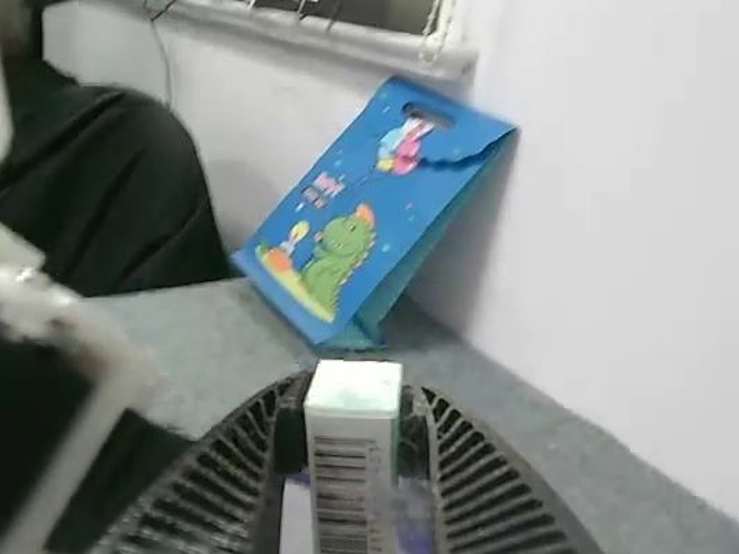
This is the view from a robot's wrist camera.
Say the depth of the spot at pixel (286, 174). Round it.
Approximately 92 centimetres.

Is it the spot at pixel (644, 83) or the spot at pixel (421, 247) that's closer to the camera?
The spot at pixel (644, 83) sits closer.

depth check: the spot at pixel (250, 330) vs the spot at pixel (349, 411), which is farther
The spot at pixel (250, 330), it's more distant.

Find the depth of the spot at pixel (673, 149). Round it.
Looks like 45 centimetres.

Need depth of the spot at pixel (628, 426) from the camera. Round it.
Roughly 50 centimetres.

